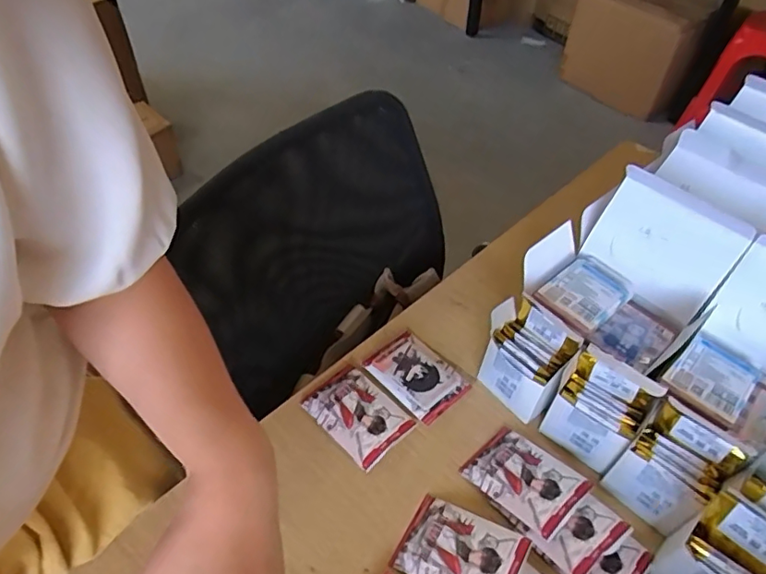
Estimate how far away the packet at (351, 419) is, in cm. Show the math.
Edge pixels: (325, 382), (390, 449)
Actual span ≈ 9.7 cm
Apparent span = √((390 - 325)² + (449 - 382)²) = 93 px
Focal length ≈ 540 px
Distance from the camera = focal length × actual span / apparent span = 540 × 9.7 / 93 = 56.3 cm
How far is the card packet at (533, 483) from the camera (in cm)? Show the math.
Edge pixels: (474, 453), (567, 516)
Actual span ≈ 10.7 cm
Apparent span = √((567 - 474)² + (516 - 453)²) = 112 px
Distance from the camera = focal length × actual span / apparent span = 540 × 10.7 / 112 = 51.6 cm
